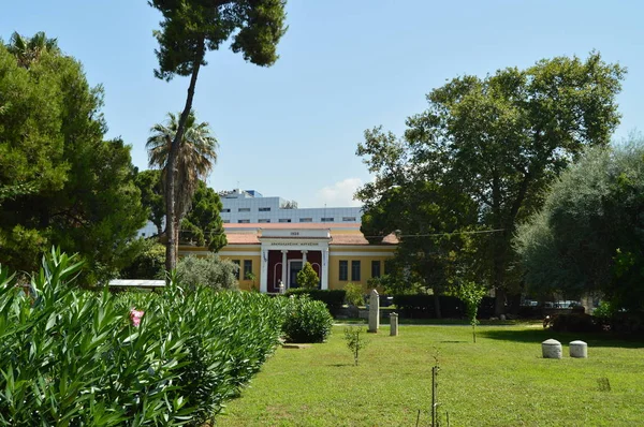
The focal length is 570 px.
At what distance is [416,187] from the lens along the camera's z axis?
117 feet

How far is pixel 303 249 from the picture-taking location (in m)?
49.1

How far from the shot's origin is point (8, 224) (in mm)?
17375

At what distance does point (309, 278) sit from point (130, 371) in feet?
128

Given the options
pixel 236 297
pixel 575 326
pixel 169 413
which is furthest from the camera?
pixel 575 326

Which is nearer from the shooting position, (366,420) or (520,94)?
(366,420)

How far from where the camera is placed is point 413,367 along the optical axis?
12547mm

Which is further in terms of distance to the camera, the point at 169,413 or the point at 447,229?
the point at 447,229

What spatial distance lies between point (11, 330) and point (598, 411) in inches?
306

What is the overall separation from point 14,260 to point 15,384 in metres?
15.7

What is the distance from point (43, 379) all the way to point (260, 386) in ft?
23.9

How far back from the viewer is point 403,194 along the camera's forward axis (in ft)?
119

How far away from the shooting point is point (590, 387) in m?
9.88

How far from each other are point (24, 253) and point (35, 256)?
0.34 m

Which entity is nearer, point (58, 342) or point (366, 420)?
point (58, 342)

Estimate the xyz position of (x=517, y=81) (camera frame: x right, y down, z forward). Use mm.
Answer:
(11692, -7912, 34125)

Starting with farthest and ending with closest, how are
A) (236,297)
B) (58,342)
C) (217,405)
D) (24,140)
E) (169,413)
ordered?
1. (24,140)
2. (236,297)
3. (217,405)
4. (169,413)
5. (58,342)

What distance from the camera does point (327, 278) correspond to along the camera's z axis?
49219 mm

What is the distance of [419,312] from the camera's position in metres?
36.4

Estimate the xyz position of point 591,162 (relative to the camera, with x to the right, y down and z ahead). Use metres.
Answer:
(10.62, -2.01, 22.50)

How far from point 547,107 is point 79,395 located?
3140cm

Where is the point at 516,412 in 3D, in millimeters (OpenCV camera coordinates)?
(2679, 2738, 7863)

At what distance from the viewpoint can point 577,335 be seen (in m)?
22.6
